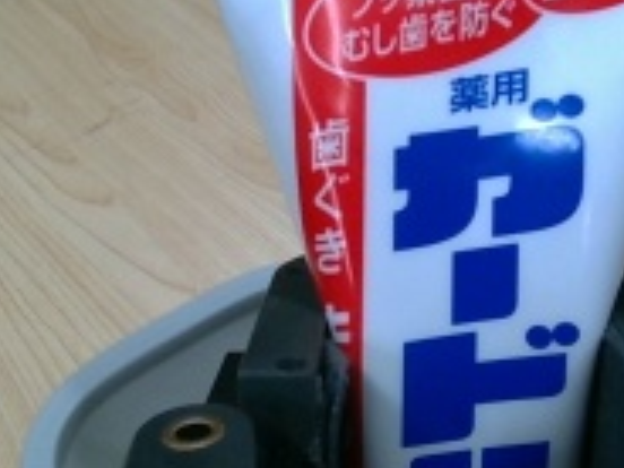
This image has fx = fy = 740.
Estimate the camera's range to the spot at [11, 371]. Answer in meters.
0.279
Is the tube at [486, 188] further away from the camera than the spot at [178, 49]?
no
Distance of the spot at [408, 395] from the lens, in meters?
0.077
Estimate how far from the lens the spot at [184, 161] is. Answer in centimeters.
34.5
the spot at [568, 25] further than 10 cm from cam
no
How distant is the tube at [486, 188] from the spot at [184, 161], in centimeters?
28.6
